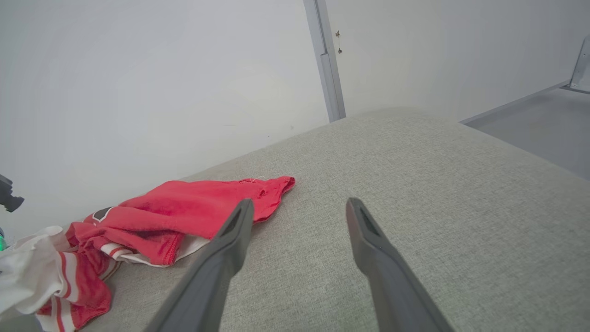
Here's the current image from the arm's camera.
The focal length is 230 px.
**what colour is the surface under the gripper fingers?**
grey

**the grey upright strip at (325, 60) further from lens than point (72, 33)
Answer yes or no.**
Yes.

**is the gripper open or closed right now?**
open

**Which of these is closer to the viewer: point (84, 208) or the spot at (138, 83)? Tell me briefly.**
The spot at (138, 83) is nearer the lens.

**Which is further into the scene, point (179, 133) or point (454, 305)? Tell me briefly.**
point (179, 133)

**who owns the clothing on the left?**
can't tell from the photo

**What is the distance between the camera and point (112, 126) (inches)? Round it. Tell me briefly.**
Close to 19 inches.

